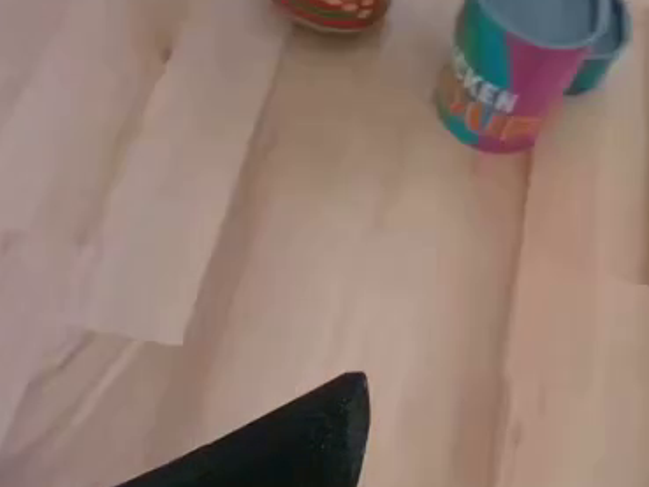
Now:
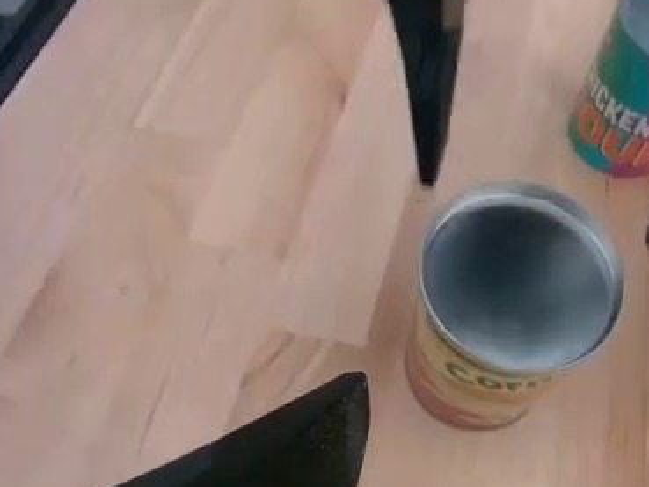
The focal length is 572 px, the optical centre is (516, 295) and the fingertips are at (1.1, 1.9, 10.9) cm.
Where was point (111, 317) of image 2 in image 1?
out of view
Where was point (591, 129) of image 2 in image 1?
[453, 99]
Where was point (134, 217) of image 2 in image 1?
out of view
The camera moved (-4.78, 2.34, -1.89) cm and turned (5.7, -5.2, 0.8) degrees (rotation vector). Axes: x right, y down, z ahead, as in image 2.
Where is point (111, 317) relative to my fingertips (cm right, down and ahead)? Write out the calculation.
Same point in image 1: out of view, so can't triangulate
Depth by eye ≈ 24.6 cm
Right of the camera ≈ -17.6 cm
Down from the camera ≈ 0.9 cm
Offset = (right, down, depth) - fingertips = (-17.6, 0.9, 24.6) - (1.1, 1.9, 10.9) = (-18.7, -1.0, 13.7) cm
Between the fingers? no
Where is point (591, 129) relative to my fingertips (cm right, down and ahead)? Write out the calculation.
Same point in image 1: (453, 99)
Lens distortion: small
Without the rotation = (453, 99) rotated by (-5.7, 5.2, -0.8) degrees = (504, 162)
Parallax in x = 504 - 591 = -87 px
Pixels from centre = 504 - 516 = -12 px
Depth = (focal length × move right - pixels from centre × move ahead) / parallax = (572 × (-4.78) - (-12) × (-1.89)) / (-87) = (-2734.16 - 22.68) / (-87) = -2756.84 / (-87) = 31.7 cm
Right of the camera = (x - centre x) × depth / focal length = (591 - 516) × 31.7 / 572 = 4.2 cm
Down from the camera = (y - centre y) × depth / focal length = (129 - 295) × 31.7 / 572 = -9.2 cm
Offset = (right, down, depth) - fingertips = (4.2, -9.2, 31.7) - (1.1, 1.9, 10.9) = (3.1, -11.1, 20.8) cm
Between the fingers? no
